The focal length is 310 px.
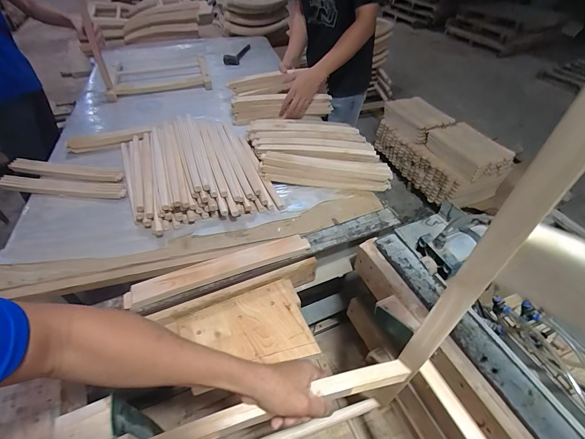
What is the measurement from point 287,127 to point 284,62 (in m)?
0.372

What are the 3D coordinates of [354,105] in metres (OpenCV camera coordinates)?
(0.280, -0.514, 1.394)

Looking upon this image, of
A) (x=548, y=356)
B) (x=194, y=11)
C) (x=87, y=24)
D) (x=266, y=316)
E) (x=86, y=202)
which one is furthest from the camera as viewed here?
(x=194, y=11)

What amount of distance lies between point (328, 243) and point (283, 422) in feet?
1.282

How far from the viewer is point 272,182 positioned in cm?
96.4

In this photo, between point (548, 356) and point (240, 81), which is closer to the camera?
point (548, 356)

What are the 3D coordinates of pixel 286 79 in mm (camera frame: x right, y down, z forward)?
(-20, -508, 1125)

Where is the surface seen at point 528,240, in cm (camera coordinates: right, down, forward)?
(21.3, 1.9, 28.0)

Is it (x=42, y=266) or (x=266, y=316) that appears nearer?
(x=266, y=316)

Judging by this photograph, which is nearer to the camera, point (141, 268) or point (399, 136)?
point (141, 268)

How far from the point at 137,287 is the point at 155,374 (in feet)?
0.992

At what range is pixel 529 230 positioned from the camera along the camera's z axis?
0.901 ft

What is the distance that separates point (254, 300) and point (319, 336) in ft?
1.472

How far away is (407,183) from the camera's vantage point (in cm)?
206.1

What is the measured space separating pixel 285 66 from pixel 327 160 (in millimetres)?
547

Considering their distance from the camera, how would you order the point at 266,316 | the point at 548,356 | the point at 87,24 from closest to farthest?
the point at 266,316
the point at 548,356
the point at 87,24

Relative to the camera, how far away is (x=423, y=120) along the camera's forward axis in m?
1.880

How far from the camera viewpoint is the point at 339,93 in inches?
53.02

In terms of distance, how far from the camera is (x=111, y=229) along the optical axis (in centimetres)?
82.8

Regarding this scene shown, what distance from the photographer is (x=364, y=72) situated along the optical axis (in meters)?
1.266

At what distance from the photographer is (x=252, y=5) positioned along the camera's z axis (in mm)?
1804

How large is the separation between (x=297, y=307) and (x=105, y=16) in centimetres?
212.3

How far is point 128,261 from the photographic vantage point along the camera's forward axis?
2.482ft
